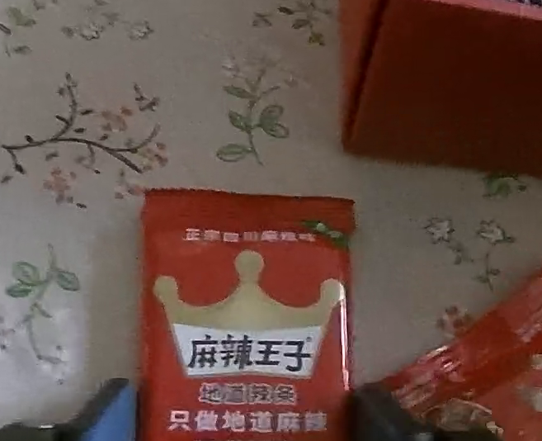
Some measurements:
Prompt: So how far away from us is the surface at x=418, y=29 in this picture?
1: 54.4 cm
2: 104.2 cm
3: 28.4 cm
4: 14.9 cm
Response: 4

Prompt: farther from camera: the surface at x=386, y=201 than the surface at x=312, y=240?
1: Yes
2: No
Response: 1

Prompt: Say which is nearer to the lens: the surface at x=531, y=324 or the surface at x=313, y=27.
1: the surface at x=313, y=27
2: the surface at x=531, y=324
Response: 2

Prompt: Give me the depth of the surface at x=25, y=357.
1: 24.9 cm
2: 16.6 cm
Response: 2

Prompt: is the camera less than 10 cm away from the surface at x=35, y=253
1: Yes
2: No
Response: 2

